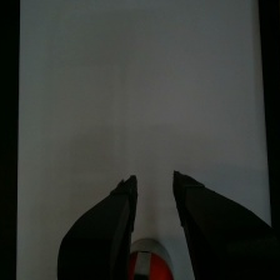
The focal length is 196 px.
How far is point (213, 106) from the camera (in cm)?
21.2
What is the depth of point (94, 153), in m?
0.22
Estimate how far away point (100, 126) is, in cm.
22.0
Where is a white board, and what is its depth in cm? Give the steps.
Position in the image: (135, 89)
Edge pixels: (19, 159), (266, 159)
Apparent size = 266 − 19 = 247 px
Physical size ≈ 27.5 cm
Depth = focal length × physical size ÷ apparent size = 196 × 27.5 ÷ 247 = 21.8 cm
